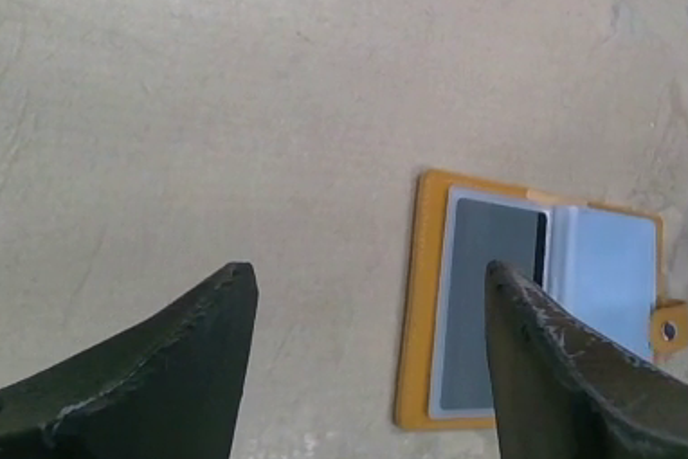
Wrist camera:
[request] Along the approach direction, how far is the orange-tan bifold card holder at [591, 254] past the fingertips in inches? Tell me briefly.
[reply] 4.2 inches.
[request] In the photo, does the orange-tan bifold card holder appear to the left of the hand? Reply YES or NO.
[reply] NO
